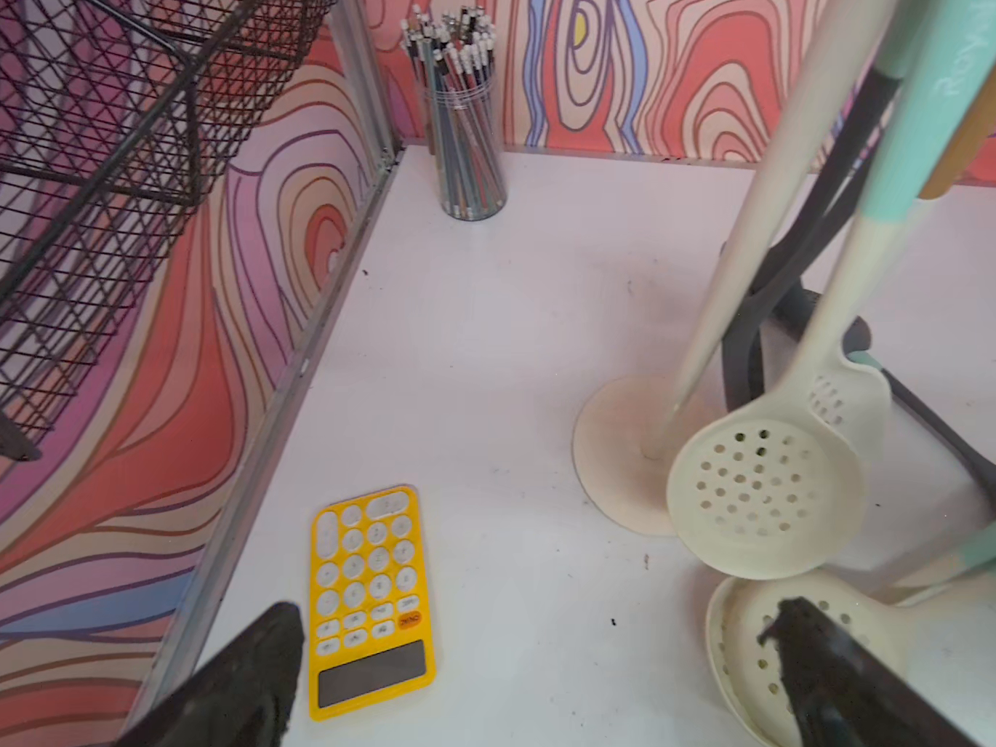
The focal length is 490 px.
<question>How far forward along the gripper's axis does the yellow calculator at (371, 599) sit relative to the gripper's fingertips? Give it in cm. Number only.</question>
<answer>18.4</answer>
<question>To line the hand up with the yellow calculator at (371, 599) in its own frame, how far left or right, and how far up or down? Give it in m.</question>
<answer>left by 0.123, then down by 0.227</answer>
